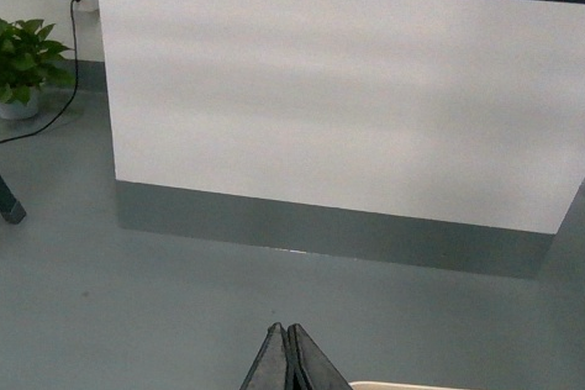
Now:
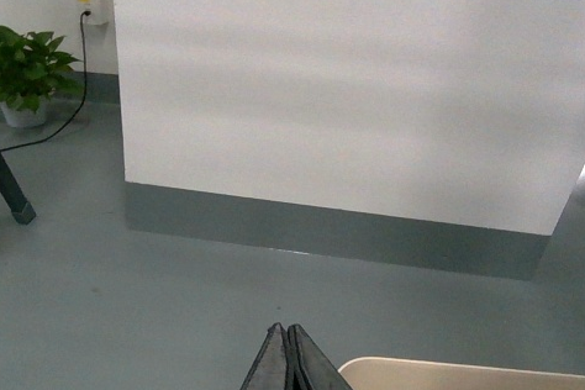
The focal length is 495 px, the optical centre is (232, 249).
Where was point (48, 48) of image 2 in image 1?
[38, 37]
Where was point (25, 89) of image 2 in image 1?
[15, 80]
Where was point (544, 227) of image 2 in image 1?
[549, 225]
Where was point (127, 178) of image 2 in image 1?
[118, 176]
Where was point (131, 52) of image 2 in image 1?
[119, 47]
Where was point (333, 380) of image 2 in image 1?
on the gripper
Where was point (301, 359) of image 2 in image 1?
on the gripper
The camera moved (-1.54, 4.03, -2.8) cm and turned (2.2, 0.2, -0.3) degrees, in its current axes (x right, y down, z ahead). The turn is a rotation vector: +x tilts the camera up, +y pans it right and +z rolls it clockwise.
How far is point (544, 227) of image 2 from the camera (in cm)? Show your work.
Same point in image 1: (549, 225)
Lens distortion: small
Corrected for the turn = (549, 225) rotated by (-2.2, -0.2, 0.3) degrees = (546, 246)
Disparity in y = 246 − 227 = 19 px
Pixels from centre = 246 − 249 = -3 px
Depth = (focal length × move down − pixels from centre × move ahead) / disparity = (495 × 4.03 − (-3) × (-2.8)) / 19 = (1994.85 − 8.4) / 19 = 1986.45 / 19 = 104.5 cm
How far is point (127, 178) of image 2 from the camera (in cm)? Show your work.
Same point in image 1: (118, 176)
Lens distortion: small
Corrected for the turn = (118, 176) rotated by (-2.2, -0.2, 0.3) degrees = (117, 195)
Disparity in y = 195 − 178 = 17 px
Pixels from centre = 195 − 249 = -54 px
Depth = (focal length × move down − pixels from centre × move ahead) / disparity = (495 × 4.03 − (-54) × (-2.8)) / 17 = (1994.85 − 151.2) / 17 = 1843.65 / 17 = 108.5 cm
